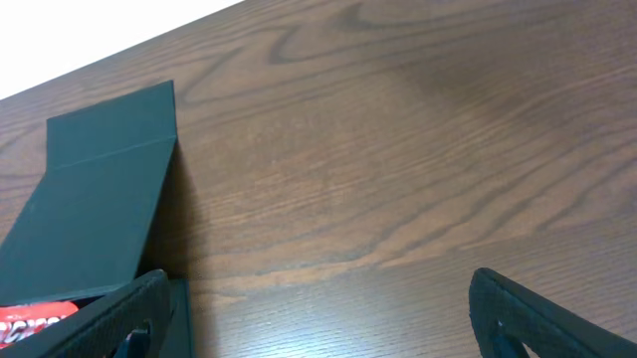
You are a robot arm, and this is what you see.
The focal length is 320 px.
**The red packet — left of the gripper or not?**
yep

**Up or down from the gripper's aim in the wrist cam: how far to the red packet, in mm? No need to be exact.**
down: 181 millimeters

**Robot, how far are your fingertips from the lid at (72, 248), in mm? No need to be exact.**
340 millimeters

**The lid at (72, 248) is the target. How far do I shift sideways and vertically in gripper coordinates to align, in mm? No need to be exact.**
left: 249 millimeters; down: 129 millimeters

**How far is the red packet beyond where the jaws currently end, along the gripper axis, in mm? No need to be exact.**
149 millimeters

